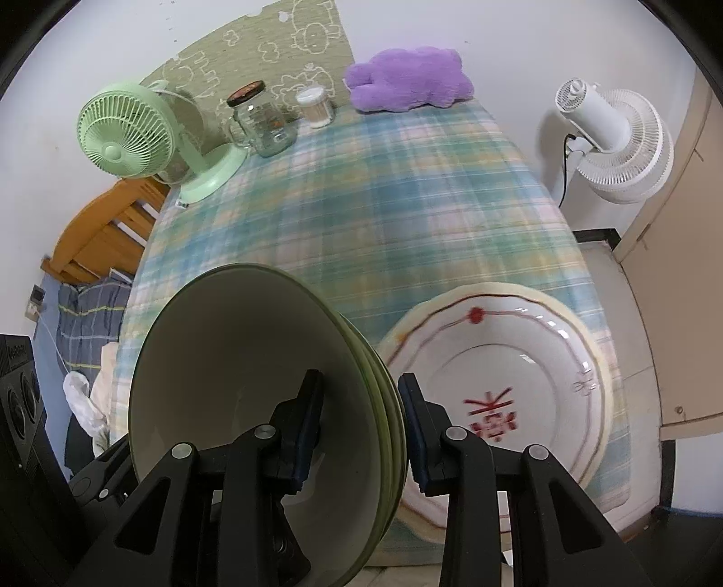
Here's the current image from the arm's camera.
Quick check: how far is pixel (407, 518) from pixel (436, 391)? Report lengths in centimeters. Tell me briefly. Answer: The estimated distance from pixel (436, 391) to pixel (407, 518) is 10.1cm.
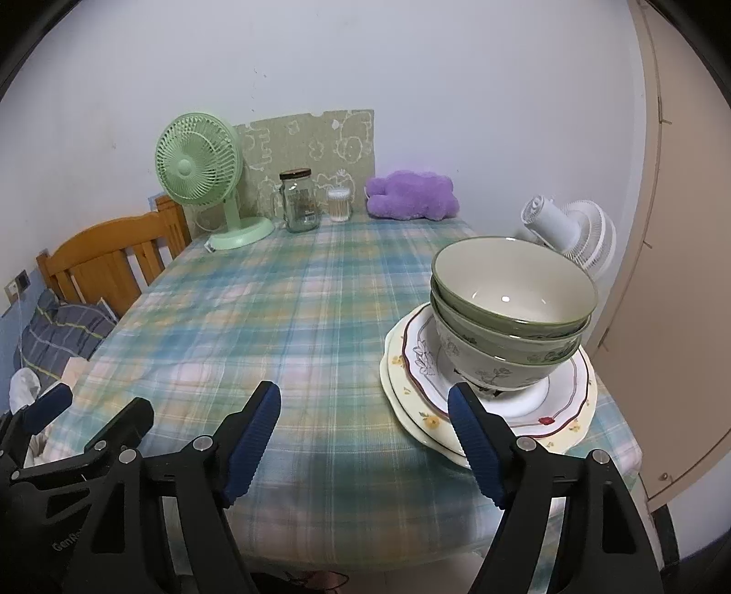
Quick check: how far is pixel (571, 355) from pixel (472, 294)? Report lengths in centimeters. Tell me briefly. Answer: The estimated distance from pixel (472, 294) to pixel (571, 355) is 9.7cm.
